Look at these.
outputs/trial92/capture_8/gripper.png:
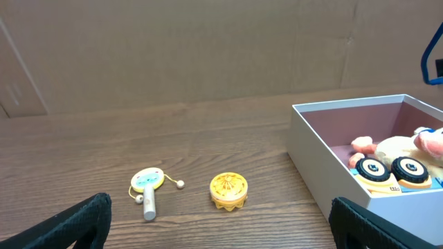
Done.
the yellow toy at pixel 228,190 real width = 5 centimetres
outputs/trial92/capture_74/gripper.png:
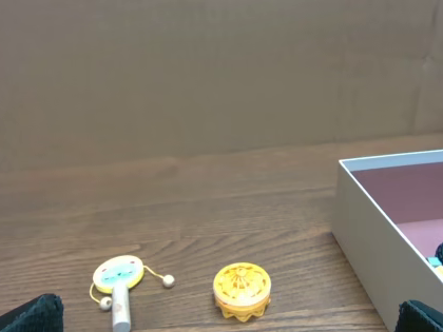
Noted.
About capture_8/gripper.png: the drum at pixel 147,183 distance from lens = 34 centimetres
